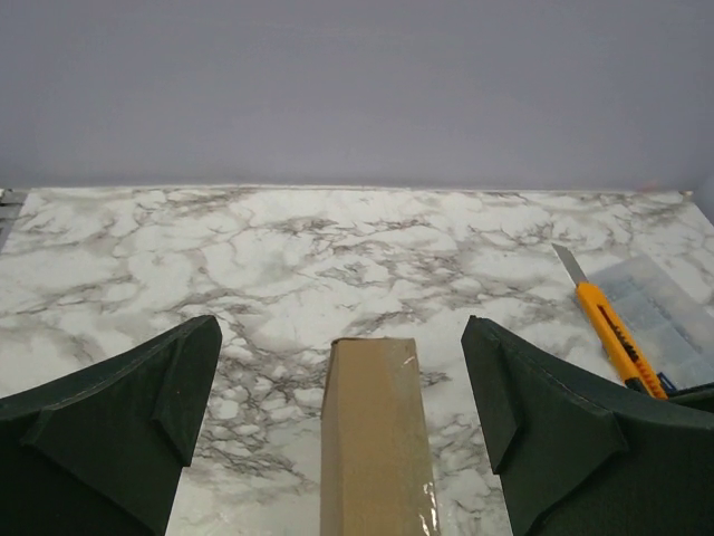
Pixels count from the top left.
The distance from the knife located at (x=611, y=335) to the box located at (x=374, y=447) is 23.5 centimeters.
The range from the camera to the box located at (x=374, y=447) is 28.3 centimeters.
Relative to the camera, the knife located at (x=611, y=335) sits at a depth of 37.5 centimeters.
